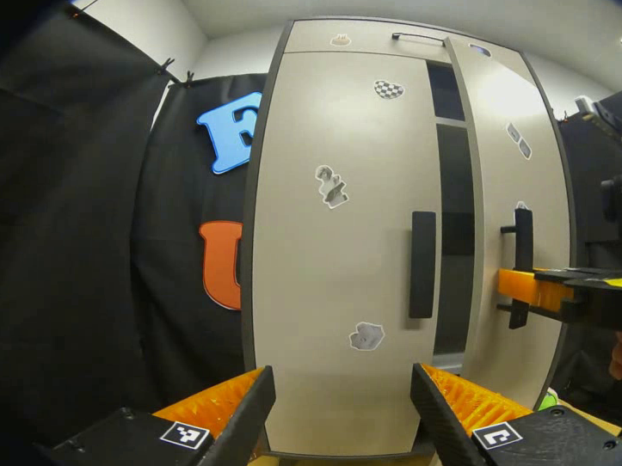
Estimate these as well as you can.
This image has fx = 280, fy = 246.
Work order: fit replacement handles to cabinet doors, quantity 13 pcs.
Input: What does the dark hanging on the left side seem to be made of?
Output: Fabric
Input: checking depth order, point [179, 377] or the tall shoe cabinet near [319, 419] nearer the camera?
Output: the tall shoe cabinet near [319, 419]
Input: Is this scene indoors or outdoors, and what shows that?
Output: It is indoors, as a ceiling and white walls can be seen at the top.
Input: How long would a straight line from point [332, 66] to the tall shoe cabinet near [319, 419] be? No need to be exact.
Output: 617 mm
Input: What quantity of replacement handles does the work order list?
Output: 13 pcs
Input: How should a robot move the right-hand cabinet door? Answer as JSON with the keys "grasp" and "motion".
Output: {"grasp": "the black vertical handle", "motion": "swing it slowly on its hinges and keep clear of the other gripper"}
